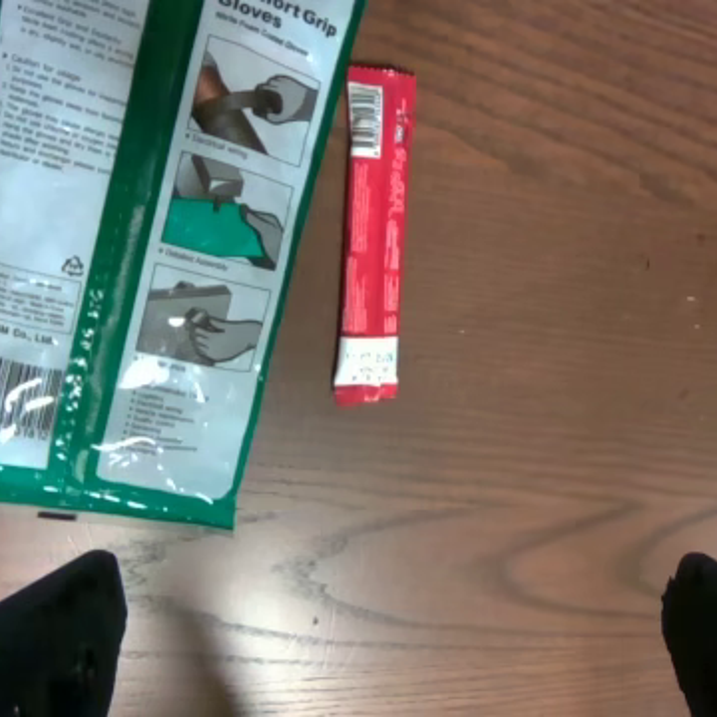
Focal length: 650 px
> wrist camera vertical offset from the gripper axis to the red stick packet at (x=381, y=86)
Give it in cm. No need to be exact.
5 cm up
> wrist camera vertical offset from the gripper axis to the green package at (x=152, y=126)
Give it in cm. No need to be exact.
4 cm up
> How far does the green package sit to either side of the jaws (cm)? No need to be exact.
10 cm left
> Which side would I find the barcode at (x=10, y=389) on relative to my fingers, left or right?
Left
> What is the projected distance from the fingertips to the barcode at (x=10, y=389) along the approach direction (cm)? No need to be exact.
Roughly 16 cm
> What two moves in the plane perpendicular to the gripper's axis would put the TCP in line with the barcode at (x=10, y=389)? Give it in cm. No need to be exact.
16 cm left; 6 cm down
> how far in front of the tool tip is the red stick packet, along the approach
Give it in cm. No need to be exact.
Roughly 25 cm
